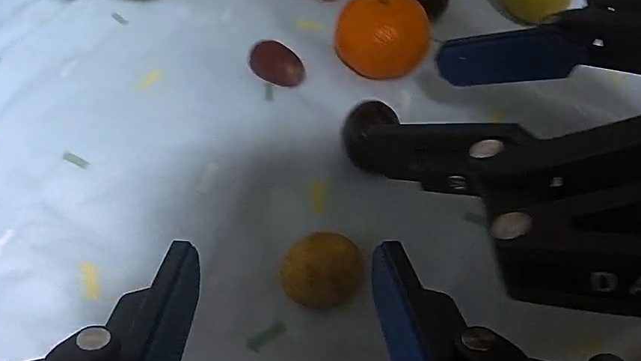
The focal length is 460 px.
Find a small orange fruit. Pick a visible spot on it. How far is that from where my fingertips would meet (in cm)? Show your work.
Where the fingertips would meet: pixel (283, 253), depth ≈ 13.1 cm
Small orange fruit: pixel (384, 29), depth ≈ 20.4 cm
Forward = object depth - fingertip depth = 20.4 - 13.1 = 7.3 cm
Right of the fingertips ≈ 4.6 cm
Down from the fingertips ≈ -8.3 cm
Straight-line distance = √(forward² + right² + down²) = √(7.3² + 4.6² + (-8.3)²) = 12.0 cm
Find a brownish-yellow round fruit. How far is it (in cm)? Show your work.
Pixel: (321, 272)
Opposite edges: (286, 252), (359, 289)
Span in the image = √((359 - 286)² + (289 - 252)²) = 82 px
Physical span ≈ 2.7 cm
Depth = focal length · physical span / span in the image = 460 · 2.7 / 82 = 15.1 cm
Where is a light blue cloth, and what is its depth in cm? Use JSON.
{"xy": [63, 134], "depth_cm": 21.1}
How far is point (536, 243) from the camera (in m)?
0.072
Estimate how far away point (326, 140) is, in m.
0.198
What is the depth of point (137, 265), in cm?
16.4
